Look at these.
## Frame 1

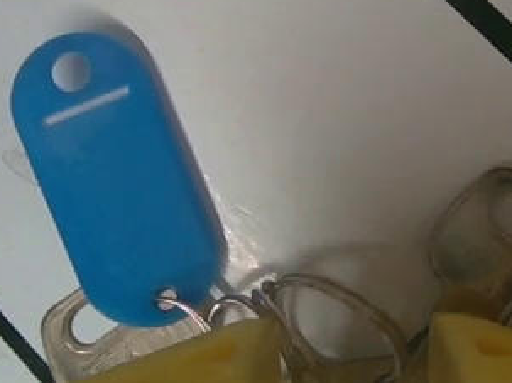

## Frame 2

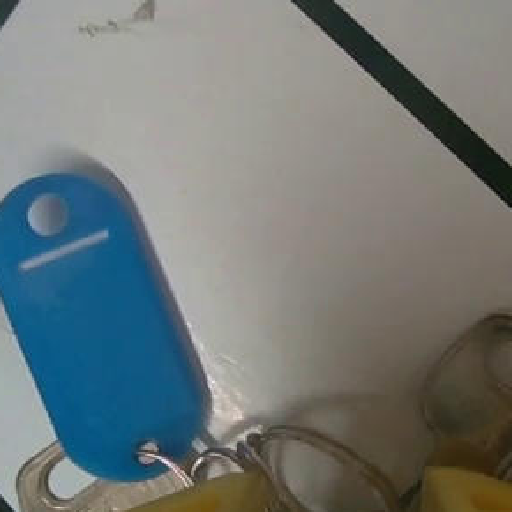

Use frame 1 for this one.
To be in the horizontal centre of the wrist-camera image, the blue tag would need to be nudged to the right.
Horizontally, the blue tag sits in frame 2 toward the left.
